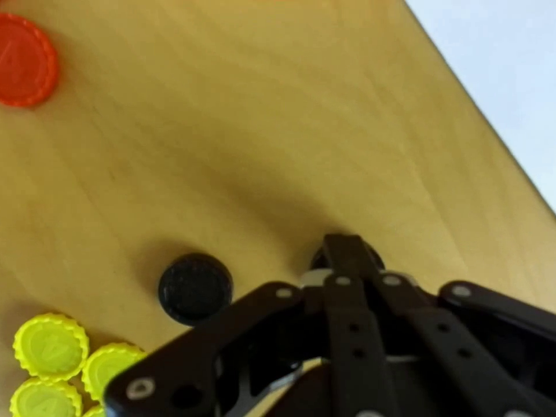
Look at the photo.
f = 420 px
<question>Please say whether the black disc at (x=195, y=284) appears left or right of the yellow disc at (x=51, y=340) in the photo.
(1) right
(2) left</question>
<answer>1</answer>
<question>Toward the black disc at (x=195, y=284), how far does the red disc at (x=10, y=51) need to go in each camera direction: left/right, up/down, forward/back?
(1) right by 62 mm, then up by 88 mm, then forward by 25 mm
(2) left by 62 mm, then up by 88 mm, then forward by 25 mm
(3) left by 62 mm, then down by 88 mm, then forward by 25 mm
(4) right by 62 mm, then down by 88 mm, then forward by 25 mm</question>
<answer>4</answer>
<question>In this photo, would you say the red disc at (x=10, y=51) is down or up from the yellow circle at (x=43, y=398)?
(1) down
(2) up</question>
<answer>2</answer>
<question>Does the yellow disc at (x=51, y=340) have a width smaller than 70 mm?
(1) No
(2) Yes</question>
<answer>2</answer>
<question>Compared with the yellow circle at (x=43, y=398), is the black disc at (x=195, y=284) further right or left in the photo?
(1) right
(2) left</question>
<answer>1</answer>
